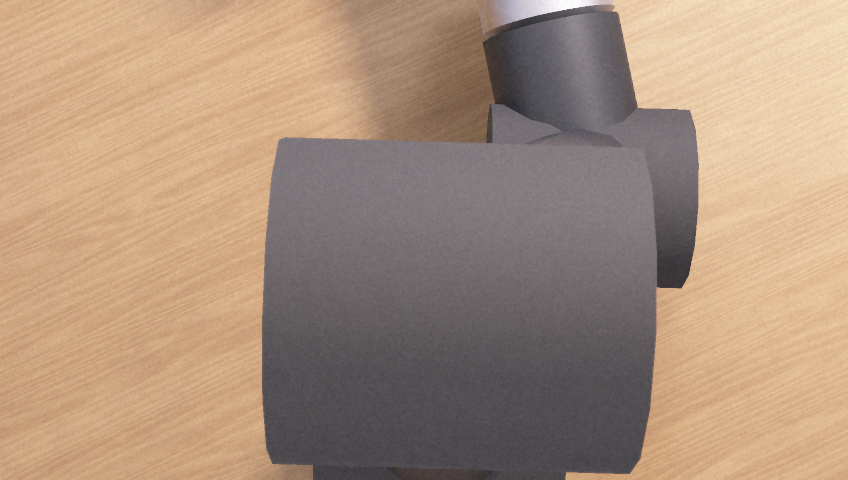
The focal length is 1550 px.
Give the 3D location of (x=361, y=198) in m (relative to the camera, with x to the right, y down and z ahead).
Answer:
(-0.013, -0.009, 0.322)

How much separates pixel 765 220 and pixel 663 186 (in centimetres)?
11.8

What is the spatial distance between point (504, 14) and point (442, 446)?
31.7 cm

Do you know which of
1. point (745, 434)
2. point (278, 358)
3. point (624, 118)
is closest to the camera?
point (278, 358)

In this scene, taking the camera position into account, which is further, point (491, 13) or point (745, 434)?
point (745, 434)

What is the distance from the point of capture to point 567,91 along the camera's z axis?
1.990ft

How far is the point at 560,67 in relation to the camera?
1.990ft

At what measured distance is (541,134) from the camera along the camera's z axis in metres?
0.606

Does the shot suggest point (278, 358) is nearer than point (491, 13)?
Yes

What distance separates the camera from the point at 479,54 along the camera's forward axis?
70.7 centimetres

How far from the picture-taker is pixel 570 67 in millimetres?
607

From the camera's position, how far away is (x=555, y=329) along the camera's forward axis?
0.314 meters

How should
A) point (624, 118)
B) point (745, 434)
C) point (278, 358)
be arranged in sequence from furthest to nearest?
1. point (745, 434)
2. point (624, 118)
3. point (278, 358)

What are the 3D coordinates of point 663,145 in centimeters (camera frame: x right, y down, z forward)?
(9.4, -3.7, 60.4)

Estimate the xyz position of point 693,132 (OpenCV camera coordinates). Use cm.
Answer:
(10.6, -4.2, 60.8)

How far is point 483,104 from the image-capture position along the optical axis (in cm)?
70.4

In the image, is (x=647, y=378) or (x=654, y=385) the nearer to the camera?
(x=647, y=378)

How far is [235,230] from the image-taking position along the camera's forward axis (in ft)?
2.283

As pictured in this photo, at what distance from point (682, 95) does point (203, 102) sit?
21.8 centimetres

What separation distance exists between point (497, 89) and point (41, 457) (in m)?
0.259

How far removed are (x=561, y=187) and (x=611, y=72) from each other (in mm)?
297

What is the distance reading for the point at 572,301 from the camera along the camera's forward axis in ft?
1.031
